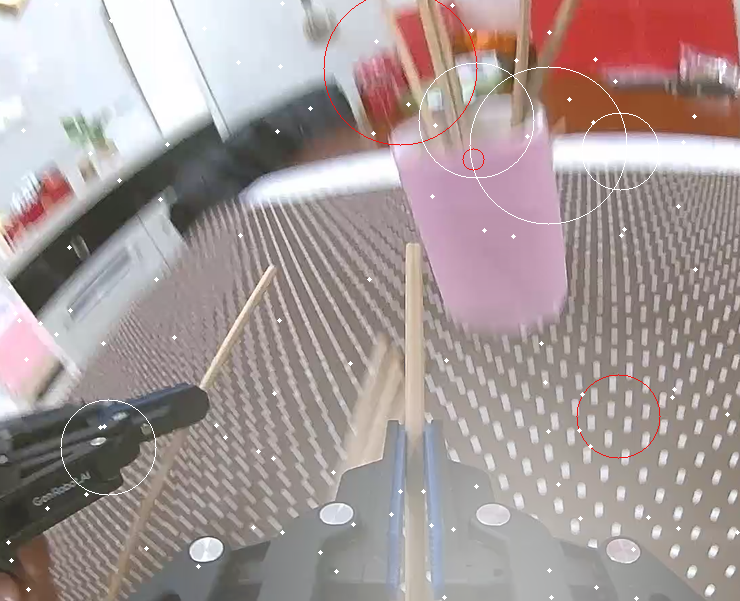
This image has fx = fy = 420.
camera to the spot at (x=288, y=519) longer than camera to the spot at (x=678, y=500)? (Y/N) Y
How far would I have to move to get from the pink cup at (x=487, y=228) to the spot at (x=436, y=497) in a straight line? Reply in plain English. The pink cup at (x=487, y=228) and the spot at (x=436, y=497) sit about 13.7 centimeters from each other.
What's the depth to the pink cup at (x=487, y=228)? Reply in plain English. From where the picture was taken, the pink cup at (x=487, y=228) is about 18.9 centimeters away.
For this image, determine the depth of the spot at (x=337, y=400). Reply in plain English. The spot at (x=337, y=400) appears at a camera distance of 23.5 centimeters.
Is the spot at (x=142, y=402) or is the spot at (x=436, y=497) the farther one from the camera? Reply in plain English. In terms of distance to the camera, between the spot at (x=142, y=402) and the spot at (x=436, y=497) the larger belongs to the spot at (x=142, y=402).
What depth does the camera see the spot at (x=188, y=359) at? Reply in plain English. Seen from the camera, the spot at (x=188, y=359) lies at a depth of 32.7 centimeters.
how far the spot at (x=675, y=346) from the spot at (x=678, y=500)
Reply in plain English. A straight line from the spot at (x=675, y=346) to the spot at (x=678, y=500) would be 8.5 centimeters long.
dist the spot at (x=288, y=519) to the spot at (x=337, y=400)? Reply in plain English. From the spot at (x=288, y=519) to the spot at (x=337, y=400) it is 7.5 centimeters.
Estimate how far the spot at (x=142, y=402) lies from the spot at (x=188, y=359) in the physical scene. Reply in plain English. As the crow flies, the spot at (x=188, y=359) to the spot at (x=142, y=402) is 16.6 centimeters.
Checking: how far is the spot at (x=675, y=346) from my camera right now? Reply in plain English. From the viewpoint of this photo, the spot at (x=675, y=346) is 17.2 centimeters away.
